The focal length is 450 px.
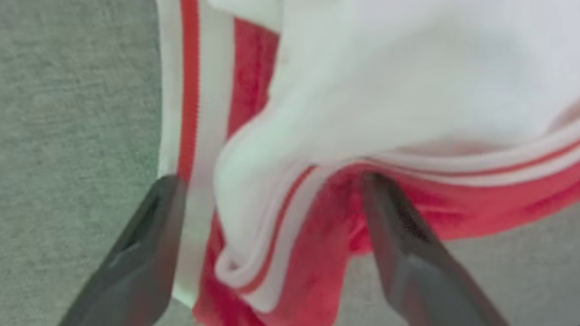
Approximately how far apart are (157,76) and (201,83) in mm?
11

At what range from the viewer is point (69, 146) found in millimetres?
105

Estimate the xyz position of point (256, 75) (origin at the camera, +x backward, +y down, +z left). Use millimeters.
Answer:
(-97, -19, 7)

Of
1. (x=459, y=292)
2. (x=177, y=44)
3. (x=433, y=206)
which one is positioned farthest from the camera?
(x=433, y=206)

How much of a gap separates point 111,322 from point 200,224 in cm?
5.0

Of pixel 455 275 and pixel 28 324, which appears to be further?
pixel 28 324

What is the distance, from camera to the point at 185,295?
0.13 meters

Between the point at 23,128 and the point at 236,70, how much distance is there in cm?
5.2

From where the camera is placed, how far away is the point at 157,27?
0.313 feet

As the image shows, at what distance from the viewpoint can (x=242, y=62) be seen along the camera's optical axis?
0.10 metres

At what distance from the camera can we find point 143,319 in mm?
78

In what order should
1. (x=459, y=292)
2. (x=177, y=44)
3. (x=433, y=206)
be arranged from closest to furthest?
(x=459, y=292) < (x=177, y=44) < (x=433, y=206)

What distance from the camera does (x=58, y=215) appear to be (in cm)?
11.4

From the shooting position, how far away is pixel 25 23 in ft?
0.30

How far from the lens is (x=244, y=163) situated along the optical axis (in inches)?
3.96

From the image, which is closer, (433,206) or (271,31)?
(271,31)

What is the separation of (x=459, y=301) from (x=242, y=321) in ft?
0.28

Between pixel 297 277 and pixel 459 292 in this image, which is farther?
pixel 297 277

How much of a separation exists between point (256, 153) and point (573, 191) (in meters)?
0.09

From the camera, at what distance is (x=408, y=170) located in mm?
108

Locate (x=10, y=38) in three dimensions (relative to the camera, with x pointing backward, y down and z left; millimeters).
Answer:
(-91, -27, 60)

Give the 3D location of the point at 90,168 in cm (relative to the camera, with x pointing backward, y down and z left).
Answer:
(-10.9, 0.1, 4.9)
